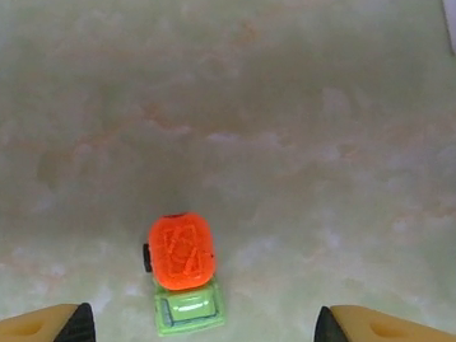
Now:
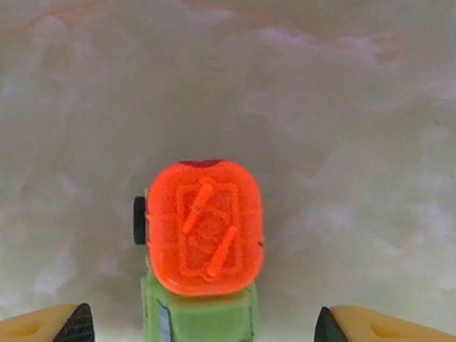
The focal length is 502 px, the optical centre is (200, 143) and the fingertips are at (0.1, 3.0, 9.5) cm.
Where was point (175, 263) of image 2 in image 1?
[166, 271]
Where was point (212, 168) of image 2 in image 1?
[181, 217]
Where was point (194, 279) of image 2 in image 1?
[177, 278]
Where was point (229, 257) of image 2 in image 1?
[195, 264]
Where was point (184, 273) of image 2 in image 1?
[171, 275]
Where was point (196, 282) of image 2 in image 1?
[179, 280]
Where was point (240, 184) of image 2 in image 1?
[196, 224]
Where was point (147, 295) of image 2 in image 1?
[156, 299]
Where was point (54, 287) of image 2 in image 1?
[100, 307]
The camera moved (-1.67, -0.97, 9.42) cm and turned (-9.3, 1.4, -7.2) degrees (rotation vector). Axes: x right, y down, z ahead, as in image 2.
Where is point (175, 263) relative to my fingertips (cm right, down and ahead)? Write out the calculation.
Match in image 1: (166, 271)
Lens distortion: small
Corrected for the turn = (166, 271) rotated by (9.3, -1.4, 7.2) degrees = (144, 182)
Parallax in y = 182 - 263 = -81 px
Pixels from centre = 182 - 143 = 39 px
Depth = (focal length * move down - pixels from centre * move ahead) / parallax = (502 * (-0.97) - 39 * 9.42) / (-81) = (-486.94 - 367.38) / (-81) = -854.32 / (-81) = 10.5 cm
Right of the camera = (x - centre x) * depth / focal length = (175 - 200) * 10.5 / 502 = -0.5 cm
Down from the camera = (y - centre y) * depth / focal length = (263 - 143) * 10.5 / 502 = 2.5 cm
From the fingertips = (right, down, depth) - fingertips = (-0.5, 2.5, 10.5) - (0.1, 3.0, 9.5) = (-0.6, -0.5, 1.0) cm
Between the fingers? maybe
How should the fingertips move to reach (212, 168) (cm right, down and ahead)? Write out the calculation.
Match in image 1: (181, 217)
Lens distortion: small
Corrected for the turn = (181, 217) rotated by (9.3, -1.4, 7.2) degrees = (165, 132)
Parallax in x = 165 - 212 = -47 px
Pixels from centre = 165 - 200 = -35 px
Depth = (focal length * move right - pixels from centre * move ahead) / parallax = (502 * (-1.67) - (-35) * 9.42) / (-47) = (-838.34 - (-329.7)) / (-47) = -508.64 / (-47) = 10.8 cm
Right of the camera = (x - centre x) * depth / focal length = (212 - 200) * 10.8 / 502 = 0.3 cm
Down from the camera = (y - centre y) * depth / focal length = (168 - 143) * 10.8 / 502 = 0.5 cm
From the fingertips = (right, down, depth) - fingertips = (0.3, 0.5, 10.8) - (0.1, 3.0, 9.5) = (0.2, -2.5, 1.3) cm
Between the fingers? no
